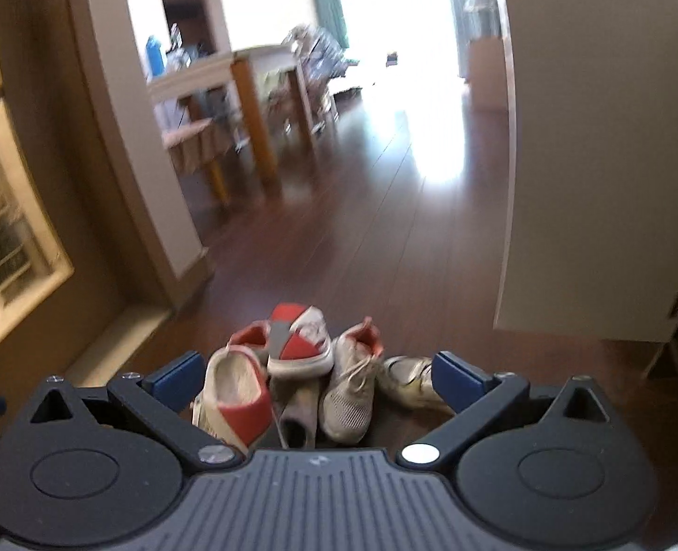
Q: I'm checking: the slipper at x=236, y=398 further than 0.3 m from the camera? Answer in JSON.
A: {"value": true}
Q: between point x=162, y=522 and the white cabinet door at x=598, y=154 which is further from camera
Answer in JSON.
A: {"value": "white cabinet door at x=598, y=154"}
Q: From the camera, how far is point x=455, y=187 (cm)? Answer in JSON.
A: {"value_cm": 144.1}
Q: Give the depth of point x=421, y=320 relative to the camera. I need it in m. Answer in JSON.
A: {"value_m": 0.830}
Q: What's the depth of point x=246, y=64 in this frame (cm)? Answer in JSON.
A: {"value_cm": 149.4}
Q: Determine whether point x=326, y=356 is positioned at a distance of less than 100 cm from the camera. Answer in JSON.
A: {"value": true}
